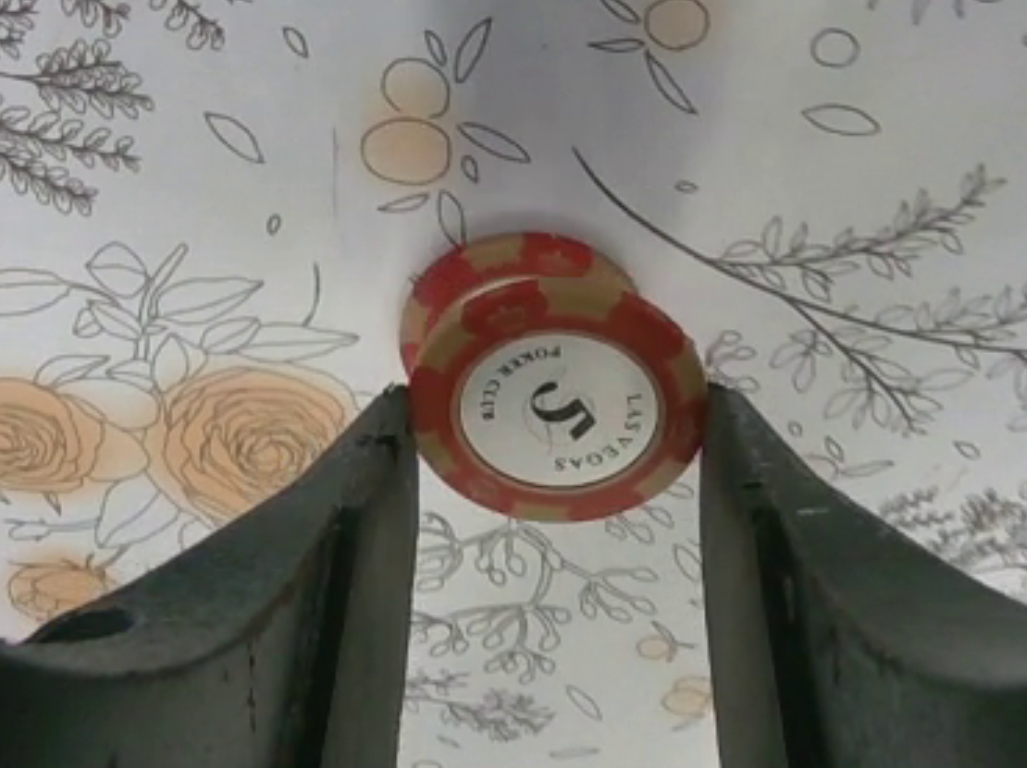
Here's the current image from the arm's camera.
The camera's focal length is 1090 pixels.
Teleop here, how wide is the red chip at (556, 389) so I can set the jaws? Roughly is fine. 0.04 m
